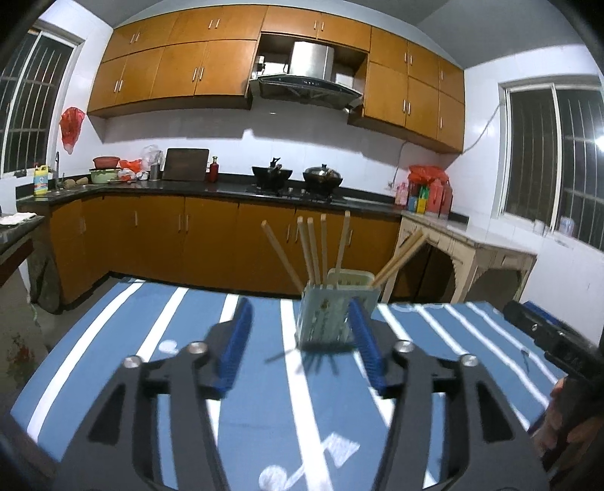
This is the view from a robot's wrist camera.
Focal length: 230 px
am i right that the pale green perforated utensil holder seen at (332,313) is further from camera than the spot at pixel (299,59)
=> no
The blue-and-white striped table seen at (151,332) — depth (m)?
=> roughly 0.36m
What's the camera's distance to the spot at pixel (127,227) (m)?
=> roughly 1.41m
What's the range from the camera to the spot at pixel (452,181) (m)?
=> roughly 1.94m
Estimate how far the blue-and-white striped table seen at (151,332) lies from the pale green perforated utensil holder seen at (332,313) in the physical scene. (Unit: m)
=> roughly 0.35m
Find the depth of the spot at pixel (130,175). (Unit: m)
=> roughly 1.63m
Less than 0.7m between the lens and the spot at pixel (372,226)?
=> no
